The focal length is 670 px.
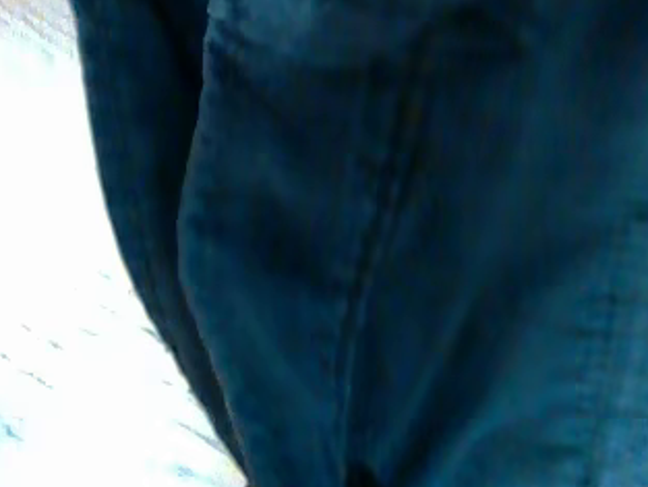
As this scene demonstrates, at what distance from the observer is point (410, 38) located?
13.5 centimetres

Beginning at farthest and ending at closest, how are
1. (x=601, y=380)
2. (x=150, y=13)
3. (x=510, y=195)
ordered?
(x=601, y=380) > (x=510, y=195) > (x=150, y=13)

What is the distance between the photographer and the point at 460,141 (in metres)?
0.143

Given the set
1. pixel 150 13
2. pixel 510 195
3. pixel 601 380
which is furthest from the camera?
pixel 601 380

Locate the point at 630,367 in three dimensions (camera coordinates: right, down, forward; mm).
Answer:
(78, 32, 170)

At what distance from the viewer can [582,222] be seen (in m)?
0.152

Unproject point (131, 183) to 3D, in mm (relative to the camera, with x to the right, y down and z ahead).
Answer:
(-39, -12, 135)

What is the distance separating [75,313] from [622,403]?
13.7cm

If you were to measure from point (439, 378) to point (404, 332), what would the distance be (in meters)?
0.017

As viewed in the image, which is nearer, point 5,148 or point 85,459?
point 5,148

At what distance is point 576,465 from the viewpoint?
0.588 feet

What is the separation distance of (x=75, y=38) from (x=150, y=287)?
5.3 cm

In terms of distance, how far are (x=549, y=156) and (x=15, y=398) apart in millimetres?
132

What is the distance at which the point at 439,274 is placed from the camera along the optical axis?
15.0 centimetres

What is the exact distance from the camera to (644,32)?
139 millimetres

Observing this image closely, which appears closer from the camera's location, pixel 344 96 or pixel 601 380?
pixel 344 96

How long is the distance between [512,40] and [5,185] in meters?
0.107

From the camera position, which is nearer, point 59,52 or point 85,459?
point 59,52

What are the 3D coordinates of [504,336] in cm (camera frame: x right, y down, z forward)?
(4.3, 2.2, 15.9)

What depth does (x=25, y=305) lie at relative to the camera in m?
0.145

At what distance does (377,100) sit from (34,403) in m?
0.103

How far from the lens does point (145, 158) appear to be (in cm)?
13.3

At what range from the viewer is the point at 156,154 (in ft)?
0.438
